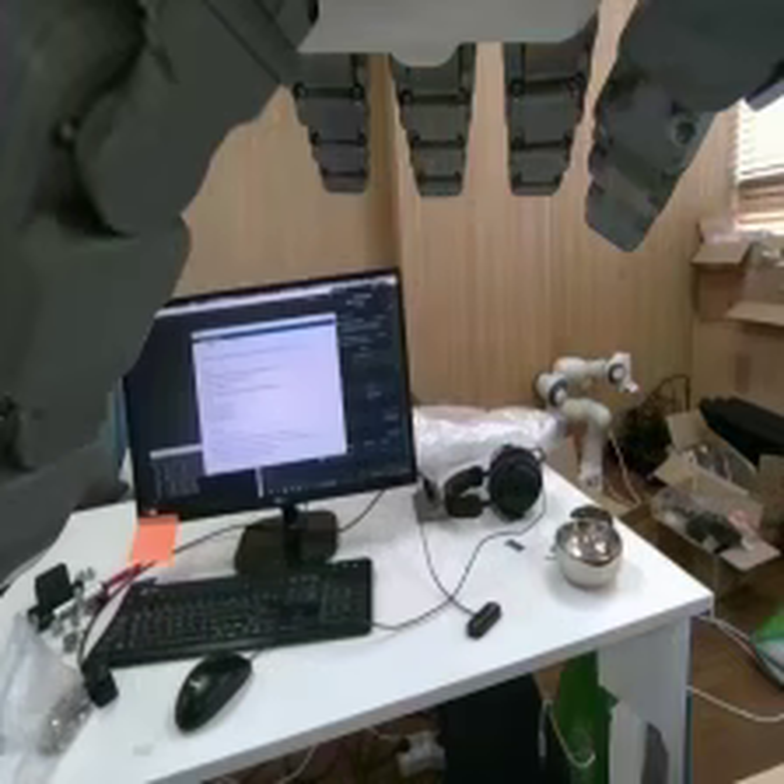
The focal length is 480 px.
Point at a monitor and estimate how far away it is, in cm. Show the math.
Pixel: (288, 397)
Endpoints: (132, 429), (407, 404)
Size in the image = √((407 - 132)² + (429 - 404)²) = 276 px
True size ≈ 52.5 cm
Depth = focal length · true size / size in the image = 480 · 52.5 / 276 = 91.3 cm
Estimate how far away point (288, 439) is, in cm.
93.1
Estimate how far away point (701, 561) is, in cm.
195.0
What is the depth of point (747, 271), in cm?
271.1
